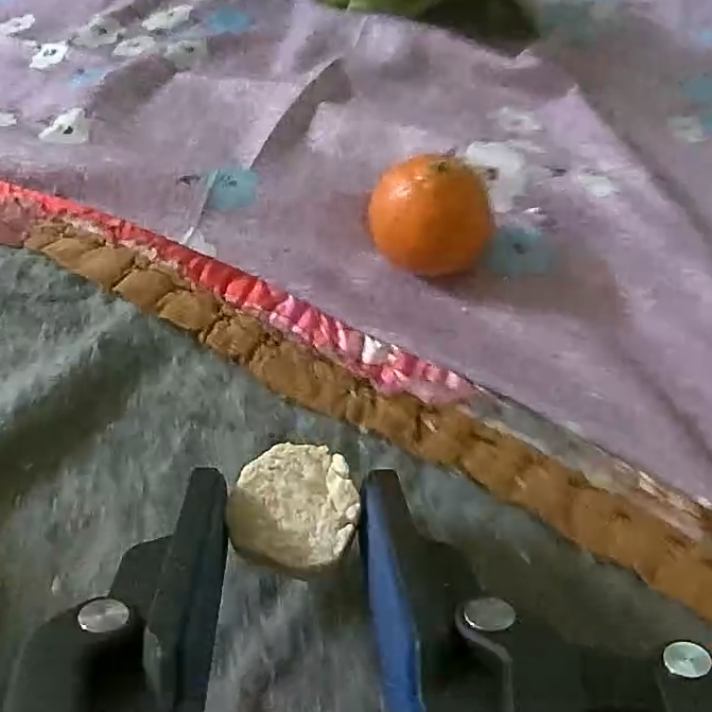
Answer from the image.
How far should the jaws open to grab the orange at (x=431, y=215)?
1. 0.7 in 2. 1.4 in 3. 2.8 in 4. 5.7 in
Answer:
2
Which is farther out, the pale round chunk at (x=293, y=503) or the orange at (x=431, y=215)?
1. the orange 2. the pale round chunk
Answer:
1
